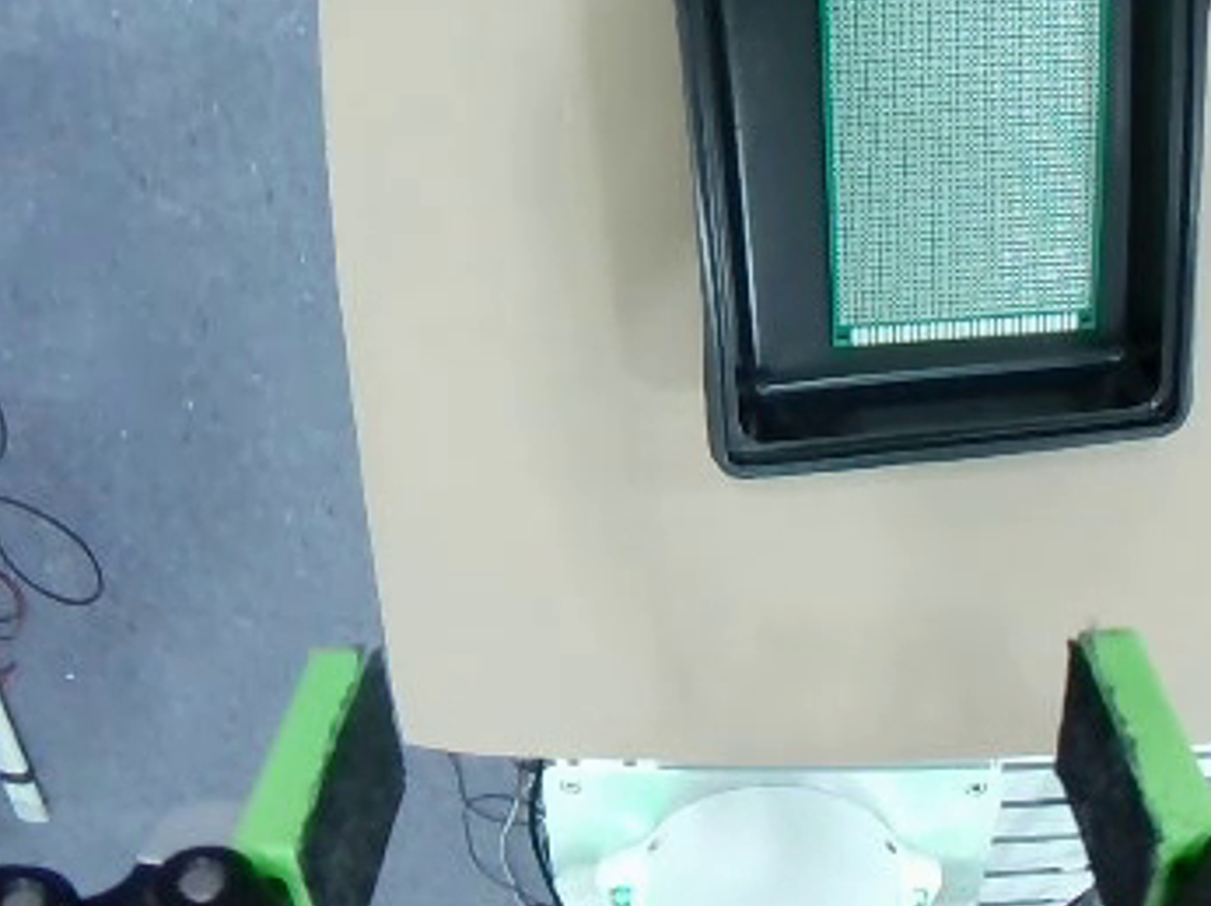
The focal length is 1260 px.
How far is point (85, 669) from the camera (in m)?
1.578
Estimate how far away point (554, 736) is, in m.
0.438
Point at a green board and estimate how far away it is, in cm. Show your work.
Pixel: (964, 36)
Opposite edges: (827, 138), (1104, 138)
Apparent size = 1104 − 827 = 277 px
Actual size ≈ 8.0 cm
Depth = focal length × actual size ÷ apparent size = 1260 × 8.0 ÷ 277 = 36.4 cm
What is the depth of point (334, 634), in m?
1.542
